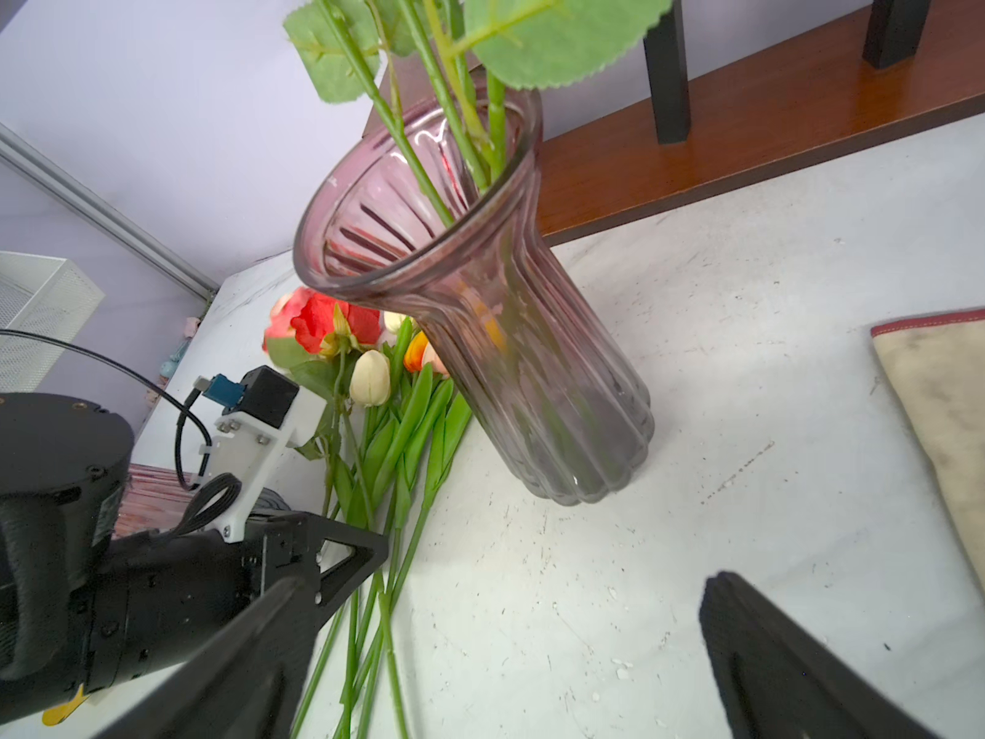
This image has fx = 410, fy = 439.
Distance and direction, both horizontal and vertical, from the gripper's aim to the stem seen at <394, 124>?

Correction is 4.5cm to the left and 9.3cm up.

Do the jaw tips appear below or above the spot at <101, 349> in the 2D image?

In the 2D image, the jaw tips are below the spot at <101, 349>.

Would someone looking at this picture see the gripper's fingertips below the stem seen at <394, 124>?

Yes.

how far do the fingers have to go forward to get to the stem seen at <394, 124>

About 12.2cm along the axis.

